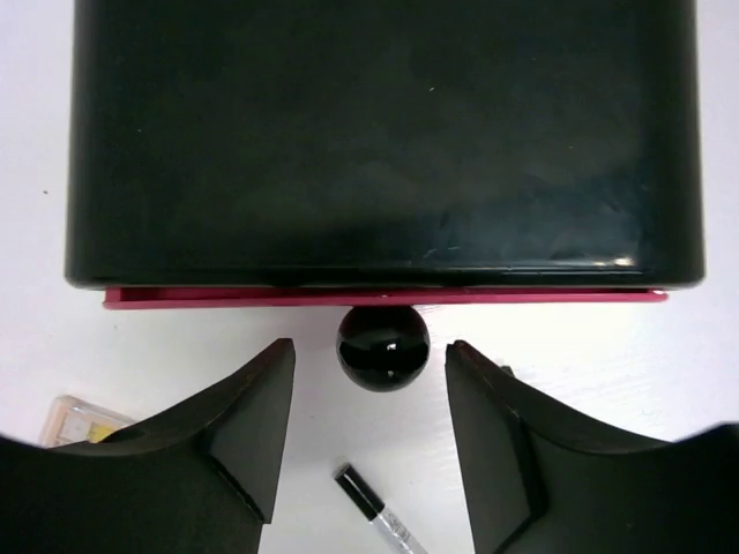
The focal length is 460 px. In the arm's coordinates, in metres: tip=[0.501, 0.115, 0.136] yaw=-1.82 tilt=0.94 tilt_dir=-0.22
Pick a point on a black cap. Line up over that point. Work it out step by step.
Black cap: pixel (348, 478)
Spot straight below the gripper: (369, 348)
Error right in the picture ≈ -0.021 m
Error up in the picture ≈ -0.090 m
Picture right, in the arm's axes = (cos(yaw), sin(yaw)) = (cos(-1.82), sin(-1.82)) = (-0.247, -0.969)
Picture up, in the arm's axes = (-sin(yaw), cos(yaw)) = (0.969, -0.247)
Move = error right * picture right + error up * picture up = -0.021 * (-0.247, -0.969) + (-0.090) * (0.969, -0.247) = (-0.082, 0.043) m
New position = tip + move = (0.501, 0.115) + (-0.082, 0.043) = (0.419, 0.158) m
Length of the move = sqrt((-0.082)^2 + 0.043^2) = 0.093 m
Lined up before moving (within 0.02 m)? 0.093 >= 0.02, so no
